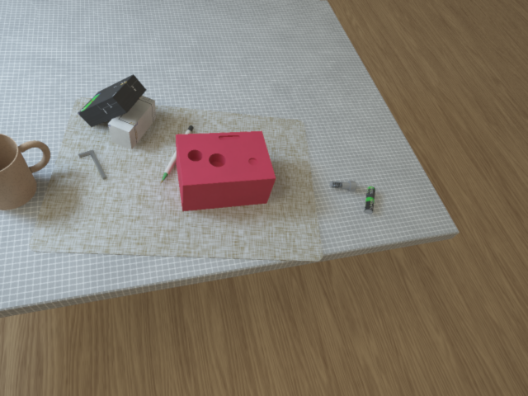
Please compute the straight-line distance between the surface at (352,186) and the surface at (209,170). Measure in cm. 25.3 cm.
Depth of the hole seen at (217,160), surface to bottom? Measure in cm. 1.9 cm.
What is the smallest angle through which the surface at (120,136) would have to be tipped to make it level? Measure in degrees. 90 deg.
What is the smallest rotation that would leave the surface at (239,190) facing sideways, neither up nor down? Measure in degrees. 0 deg.
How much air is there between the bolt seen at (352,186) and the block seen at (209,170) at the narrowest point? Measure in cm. 11.7 cm.
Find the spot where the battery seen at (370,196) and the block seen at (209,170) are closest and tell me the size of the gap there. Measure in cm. 16.6 cm.
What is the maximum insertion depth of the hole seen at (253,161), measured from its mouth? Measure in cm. 0.3 cm.
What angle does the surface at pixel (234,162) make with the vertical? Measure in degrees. 90 deg.
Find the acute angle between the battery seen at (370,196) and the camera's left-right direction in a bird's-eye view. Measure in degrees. 75 deg.
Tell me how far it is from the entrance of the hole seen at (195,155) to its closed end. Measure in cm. 2.1 cm.
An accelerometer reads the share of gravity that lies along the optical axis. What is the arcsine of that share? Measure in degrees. 55 deg.
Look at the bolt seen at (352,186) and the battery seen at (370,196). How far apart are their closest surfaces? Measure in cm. 2.1 cm.
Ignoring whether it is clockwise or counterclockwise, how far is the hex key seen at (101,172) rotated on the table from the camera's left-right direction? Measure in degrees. 58 deg.
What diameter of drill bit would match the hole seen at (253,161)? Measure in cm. 1.4 cm.
